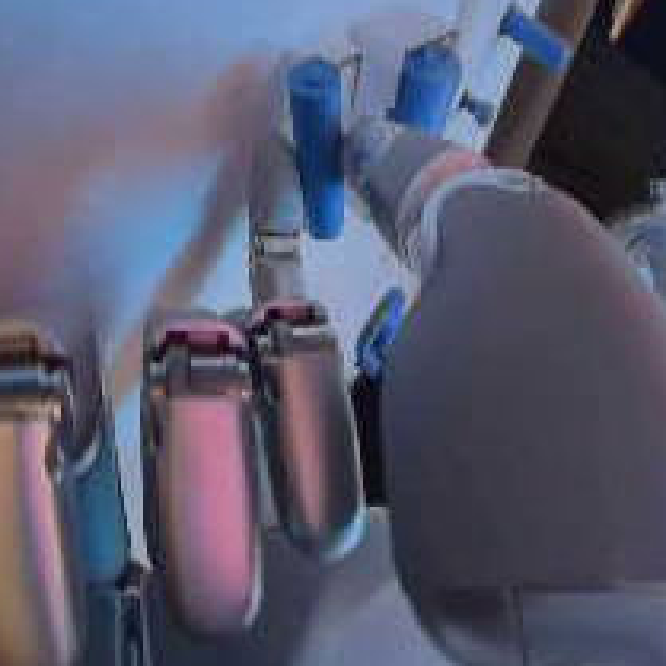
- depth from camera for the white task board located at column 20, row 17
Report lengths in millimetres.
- I'd estimate 58mm.
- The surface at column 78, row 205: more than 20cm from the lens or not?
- nope
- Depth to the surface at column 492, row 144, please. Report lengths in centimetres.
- It's about 41.0cm away.
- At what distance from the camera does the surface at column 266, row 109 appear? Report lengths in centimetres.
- Roughly 12.4cm.
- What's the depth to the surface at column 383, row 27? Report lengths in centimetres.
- It's 13.3cm away.
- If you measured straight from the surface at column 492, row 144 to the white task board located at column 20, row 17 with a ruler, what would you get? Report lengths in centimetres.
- ~43.3cm
